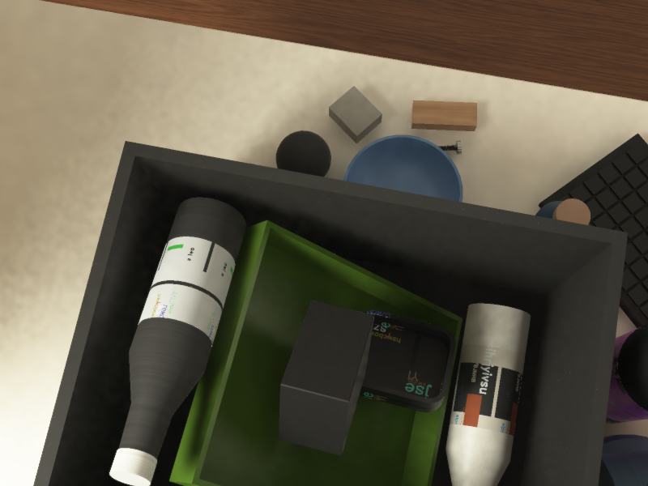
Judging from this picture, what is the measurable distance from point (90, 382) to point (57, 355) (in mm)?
207

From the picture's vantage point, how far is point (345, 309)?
2.325 feet

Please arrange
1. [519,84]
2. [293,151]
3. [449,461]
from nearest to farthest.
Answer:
[449,461] → [293,151] → [519,84]

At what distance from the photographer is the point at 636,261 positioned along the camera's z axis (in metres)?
0.88

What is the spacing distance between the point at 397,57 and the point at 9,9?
3.211ft

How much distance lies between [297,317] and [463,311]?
19.4 cm

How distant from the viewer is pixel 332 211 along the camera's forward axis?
73.7 cm

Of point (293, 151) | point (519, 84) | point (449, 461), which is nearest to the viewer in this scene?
point (449, 461)

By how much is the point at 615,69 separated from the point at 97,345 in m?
1.41

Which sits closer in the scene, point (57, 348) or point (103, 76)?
point (57, 348)

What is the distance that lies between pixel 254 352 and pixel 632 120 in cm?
48.3

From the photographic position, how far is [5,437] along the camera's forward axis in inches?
33.84

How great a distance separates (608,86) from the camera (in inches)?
70.12

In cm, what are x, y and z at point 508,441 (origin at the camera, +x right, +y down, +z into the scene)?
(16.8, 18.1, 79.9)

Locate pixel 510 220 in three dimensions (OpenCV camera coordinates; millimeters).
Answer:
(144, -17, 677)

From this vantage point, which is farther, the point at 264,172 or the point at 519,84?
the point at 519,84

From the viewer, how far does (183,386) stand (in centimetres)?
65.5

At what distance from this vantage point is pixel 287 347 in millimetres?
763

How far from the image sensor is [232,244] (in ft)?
2.36

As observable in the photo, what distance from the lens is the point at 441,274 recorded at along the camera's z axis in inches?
34.70

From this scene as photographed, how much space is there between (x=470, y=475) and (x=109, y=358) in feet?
1.10

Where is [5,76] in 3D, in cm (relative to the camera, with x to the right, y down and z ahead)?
(-34.7, -18.1, 95.3)
